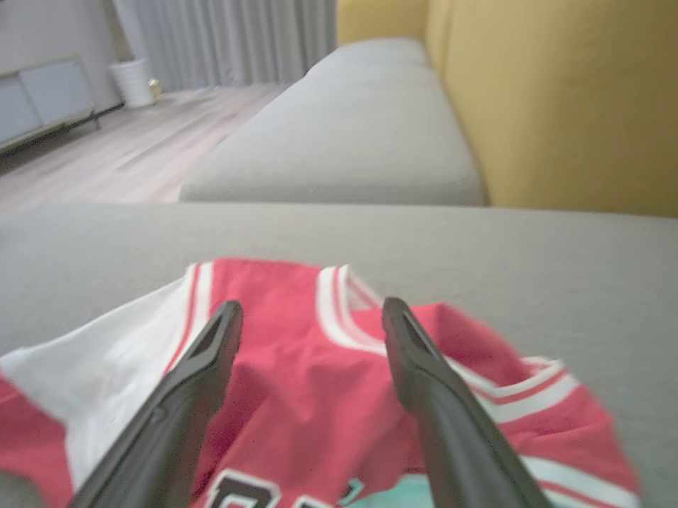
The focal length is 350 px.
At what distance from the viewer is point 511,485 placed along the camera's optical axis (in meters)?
0.057

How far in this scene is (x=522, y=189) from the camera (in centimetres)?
54.1

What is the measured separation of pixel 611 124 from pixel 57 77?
2.956 meters

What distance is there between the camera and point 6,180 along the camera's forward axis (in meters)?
1.791

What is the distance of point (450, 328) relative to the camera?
17.7cm

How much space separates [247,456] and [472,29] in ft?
3.569

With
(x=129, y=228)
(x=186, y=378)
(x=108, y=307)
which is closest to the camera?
(x=186, y=378)

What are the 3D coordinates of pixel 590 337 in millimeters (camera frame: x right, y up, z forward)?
(170, -57, 243)

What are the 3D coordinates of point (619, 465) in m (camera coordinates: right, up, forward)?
(0.132, -0.099, 0.161)

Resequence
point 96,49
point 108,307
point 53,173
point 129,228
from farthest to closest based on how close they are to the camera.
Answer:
1. point 96,49
2. point 53,173
3. point 129,228
4. point 108,307

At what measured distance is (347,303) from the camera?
205 mm

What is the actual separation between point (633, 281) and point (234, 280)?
0.312 meters

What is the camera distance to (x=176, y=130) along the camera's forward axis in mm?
2336

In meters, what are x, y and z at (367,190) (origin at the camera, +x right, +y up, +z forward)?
(0.045, 0.103, 0.589)

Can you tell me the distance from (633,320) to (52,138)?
3378mm

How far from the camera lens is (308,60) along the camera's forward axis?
3.503 metres

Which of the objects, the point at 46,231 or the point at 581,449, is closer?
the point at 581,449

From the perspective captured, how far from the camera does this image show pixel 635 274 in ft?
0.991

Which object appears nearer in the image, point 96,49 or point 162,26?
point 96,49

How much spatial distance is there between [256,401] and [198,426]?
79 mm

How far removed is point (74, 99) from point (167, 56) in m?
1.619

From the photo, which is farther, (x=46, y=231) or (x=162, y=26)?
(x=162, y=26)

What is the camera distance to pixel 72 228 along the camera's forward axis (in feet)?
1.419
